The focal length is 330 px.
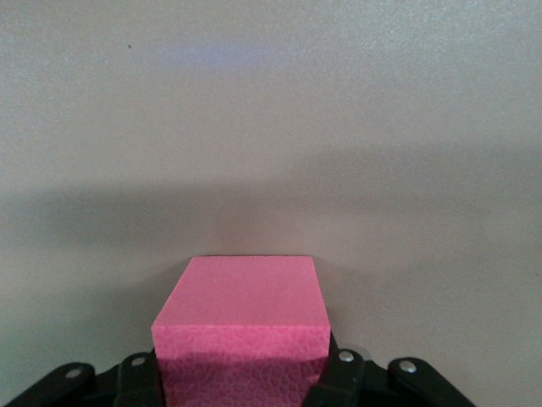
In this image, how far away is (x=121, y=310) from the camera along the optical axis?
173mm

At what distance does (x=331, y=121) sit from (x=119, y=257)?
0.401 ft

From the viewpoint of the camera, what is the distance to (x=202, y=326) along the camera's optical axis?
0.105 meters

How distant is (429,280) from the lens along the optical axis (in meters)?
0.163

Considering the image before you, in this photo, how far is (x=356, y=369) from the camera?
106mm

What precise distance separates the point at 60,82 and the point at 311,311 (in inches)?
5.65

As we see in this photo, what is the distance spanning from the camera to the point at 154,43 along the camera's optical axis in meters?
0.137

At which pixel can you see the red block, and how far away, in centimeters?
(241, 313), 11.1 centimeters

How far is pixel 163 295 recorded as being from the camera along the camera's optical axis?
6.64 inches

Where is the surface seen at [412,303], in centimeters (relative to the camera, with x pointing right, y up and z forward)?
(7.1, -5.0, 16.7)

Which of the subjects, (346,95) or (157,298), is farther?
(157,298)

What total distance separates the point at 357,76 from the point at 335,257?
83 millimetres

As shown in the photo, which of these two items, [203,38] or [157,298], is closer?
[203,38]

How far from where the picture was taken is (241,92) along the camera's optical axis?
14.0 cm

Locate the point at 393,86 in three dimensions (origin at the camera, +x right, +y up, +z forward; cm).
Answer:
(5.1, 5.0, 13.8)

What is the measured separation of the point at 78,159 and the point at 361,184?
5.19 inches

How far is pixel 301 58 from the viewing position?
0.446 ft
